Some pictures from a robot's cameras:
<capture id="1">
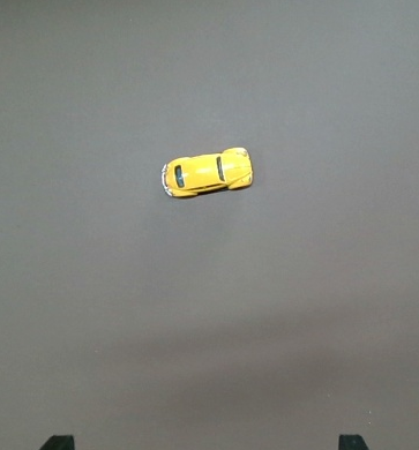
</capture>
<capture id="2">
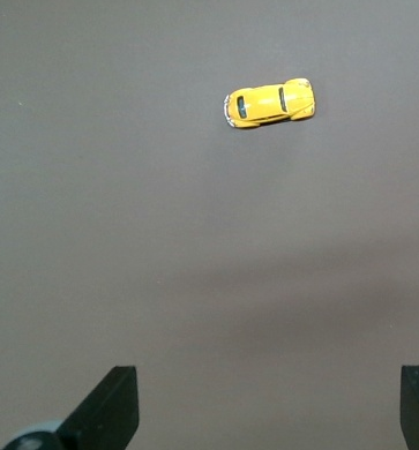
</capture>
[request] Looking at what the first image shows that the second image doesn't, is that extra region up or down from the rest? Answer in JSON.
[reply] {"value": "up"}
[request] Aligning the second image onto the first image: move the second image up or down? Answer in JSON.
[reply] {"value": "down"}
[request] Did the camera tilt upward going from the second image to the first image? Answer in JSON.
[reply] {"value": "yes"}
